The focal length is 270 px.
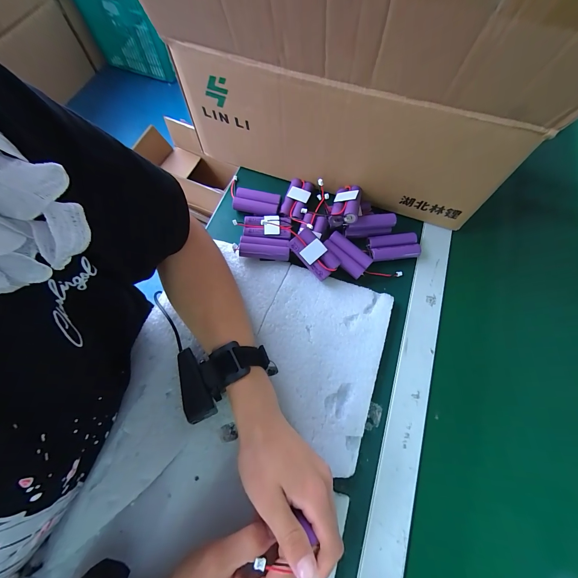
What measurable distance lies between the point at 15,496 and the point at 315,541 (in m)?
0.21

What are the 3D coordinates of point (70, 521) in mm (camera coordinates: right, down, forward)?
(-196, 209, 243)

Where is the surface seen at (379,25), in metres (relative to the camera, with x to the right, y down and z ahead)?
(0.070, -0.205, 0.214)

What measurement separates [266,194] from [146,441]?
1.100 feet

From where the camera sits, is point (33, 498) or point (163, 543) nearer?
point (33, 498)

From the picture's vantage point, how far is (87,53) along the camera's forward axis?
1.43 m

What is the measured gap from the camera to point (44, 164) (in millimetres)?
149

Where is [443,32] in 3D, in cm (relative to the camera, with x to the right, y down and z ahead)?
(11.4, -18.7, 20.1)

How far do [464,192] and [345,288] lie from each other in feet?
0.60

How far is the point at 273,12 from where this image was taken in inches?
8.89

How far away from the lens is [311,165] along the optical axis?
0.40m

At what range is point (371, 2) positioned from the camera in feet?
0.65

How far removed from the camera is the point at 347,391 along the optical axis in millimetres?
308

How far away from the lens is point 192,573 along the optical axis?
20.1 centimetres

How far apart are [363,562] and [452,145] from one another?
0.42 metres

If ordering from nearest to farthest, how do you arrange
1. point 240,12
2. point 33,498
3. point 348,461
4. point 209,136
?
point 33,498
point 240,12
point 348,461
point 209,136

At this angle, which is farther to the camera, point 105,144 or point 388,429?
point 388,429

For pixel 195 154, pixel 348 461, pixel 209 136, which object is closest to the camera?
pixel 348 461

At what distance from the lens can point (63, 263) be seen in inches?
6.69

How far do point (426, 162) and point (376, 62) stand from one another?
12.7 cm

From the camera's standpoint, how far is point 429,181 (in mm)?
340

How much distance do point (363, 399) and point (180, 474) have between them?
0.21 m

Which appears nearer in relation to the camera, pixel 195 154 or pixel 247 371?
pixel 247 371
